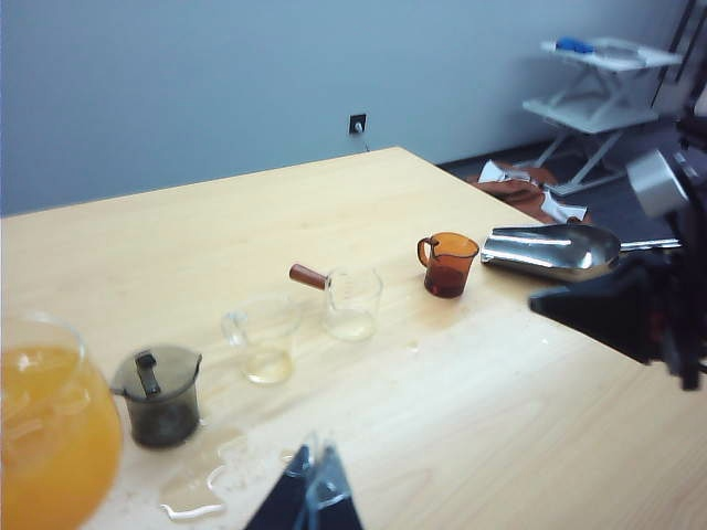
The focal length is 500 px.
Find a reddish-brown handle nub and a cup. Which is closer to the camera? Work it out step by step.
Reddish-brown handle nub: at (303, 275), depth ≈ 53.8 cm
Cup: at (453, 251), depth ≈ 59.3 cm
Compare the depths: 53.8 < 59.3
Closer: reddish-brown handle nub
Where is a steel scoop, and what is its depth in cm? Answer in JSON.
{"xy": [568, 253], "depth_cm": 66.7}
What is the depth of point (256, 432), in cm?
41.6
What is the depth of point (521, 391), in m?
0.49
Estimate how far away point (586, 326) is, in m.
0.33
